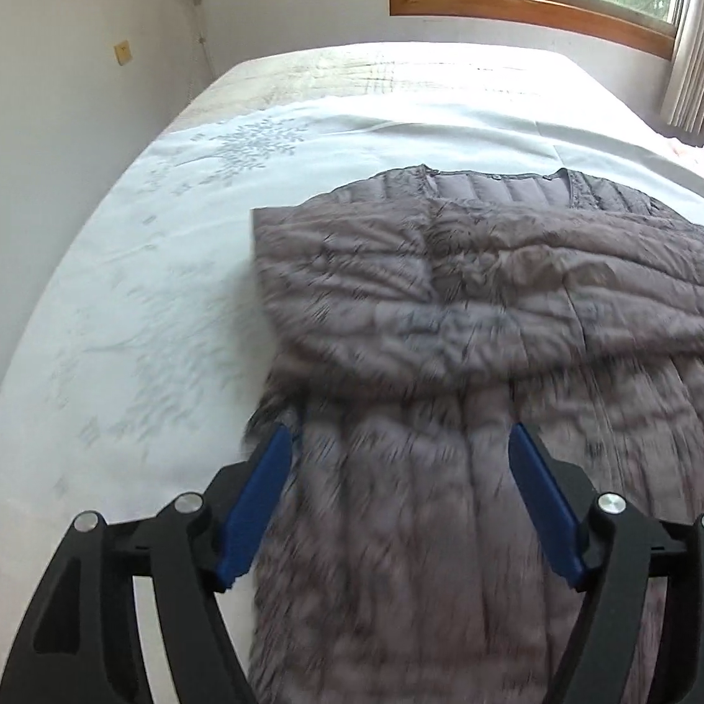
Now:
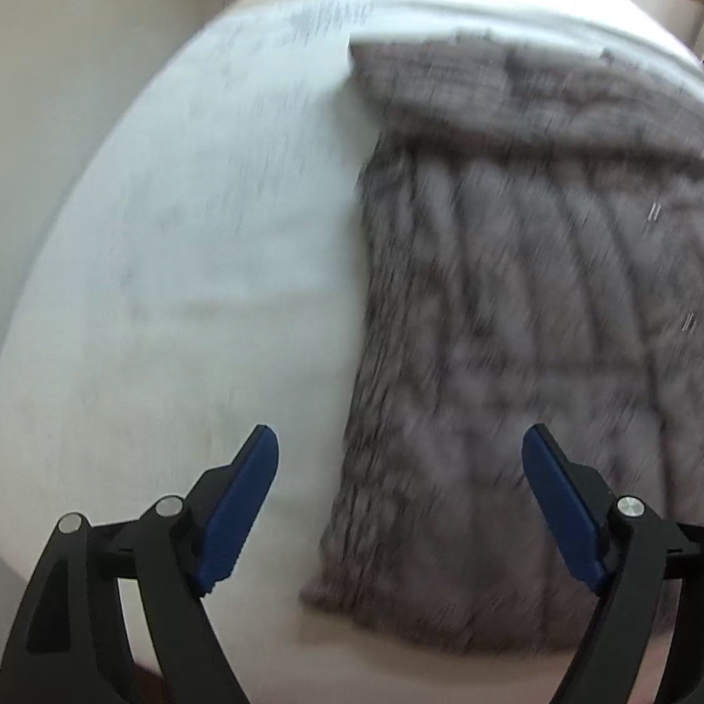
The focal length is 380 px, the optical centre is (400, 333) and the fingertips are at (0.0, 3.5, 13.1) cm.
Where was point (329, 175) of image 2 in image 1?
[223, 411]
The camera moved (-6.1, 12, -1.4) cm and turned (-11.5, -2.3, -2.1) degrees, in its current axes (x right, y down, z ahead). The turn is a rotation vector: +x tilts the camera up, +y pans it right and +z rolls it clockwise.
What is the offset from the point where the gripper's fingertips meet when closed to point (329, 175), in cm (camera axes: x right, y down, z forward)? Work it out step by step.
In image 1: (223, 411)
Lens distortion: too large to triangulate
Estimated depth ≈ 27.0 cm
Right of the camera ≈ -5.5 cm
Down from the camera ≈ -12.2 cm
From the fingertips = (right, down, depth) − fingertips = (-5.5, -12.2, 27.0) − (0.0, 3.5, 13.1) = (-5.5, -15.7, 13.9) cm
Between the fingers? no
